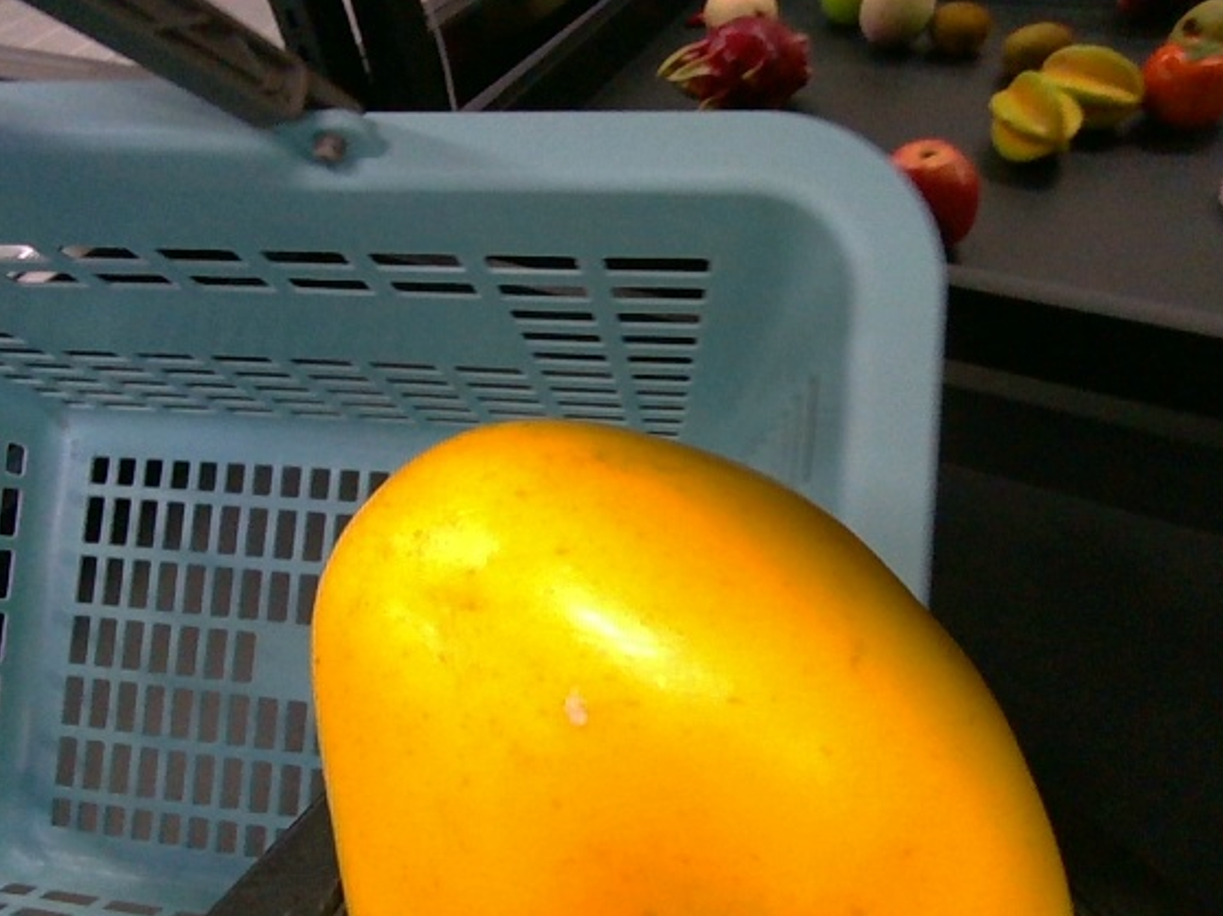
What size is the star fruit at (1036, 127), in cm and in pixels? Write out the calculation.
True size ≈ 8.4 cm
Opposite edges: (1000, 91), (1060, 152)
Apparent size = √((1060 − 1000)² + (152 − 91)²) = 86 px
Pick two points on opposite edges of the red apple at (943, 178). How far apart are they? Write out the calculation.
True size ≈ 8.9 cm
Opposite edges: (918, 138), (972, 226)
Apparent size = √((972 − 918)² + (226 − 138)²) = 103 px
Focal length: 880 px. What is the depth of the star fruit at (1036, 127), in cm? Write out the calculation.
Depth = focal length × true size ÷ apparent size = 880 × 8.4 ÷ 86 = 86.0 cm
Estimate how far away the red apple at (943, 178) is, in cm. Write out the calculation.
Depth = focal length × true size ÷ apparent size = 880 × 8.9 ÷ 103 = 76.0 cm
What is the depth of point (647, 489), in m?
0.068
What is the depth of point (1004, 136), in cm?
82.9
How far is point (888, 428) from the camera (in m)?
0.165
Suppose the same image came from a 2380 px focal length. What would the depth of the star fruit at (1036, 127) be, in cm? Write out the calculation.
Depth = focal length × true size ÷ apparent size = 2380 × 8.4 ÷ 86 = 232.5 cm
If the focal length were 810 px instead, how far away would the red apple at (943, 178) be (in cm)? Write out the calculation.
Depth = focal length × true size ÷ apparent size = 810 × 8.9 ÷ 103 = 70.0 cm
